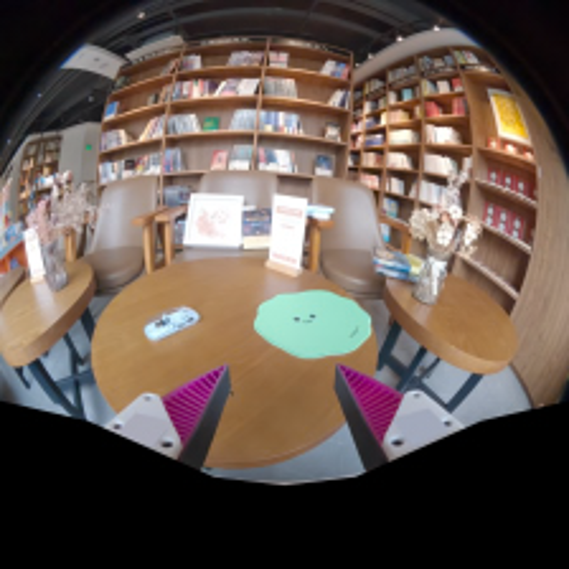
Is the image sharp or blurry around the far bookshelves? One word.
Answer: Blurry
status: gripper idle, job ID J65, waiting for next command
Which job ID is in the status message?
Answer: The job ID is J65.
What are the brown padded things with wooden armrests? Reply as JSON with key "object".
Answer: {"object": "chairs"}
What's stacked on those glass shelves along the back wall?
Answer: Shelves are wooden, holding books.
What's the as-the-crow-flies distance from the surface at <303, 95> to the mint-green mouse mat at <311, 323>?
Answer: ~8.7 feet
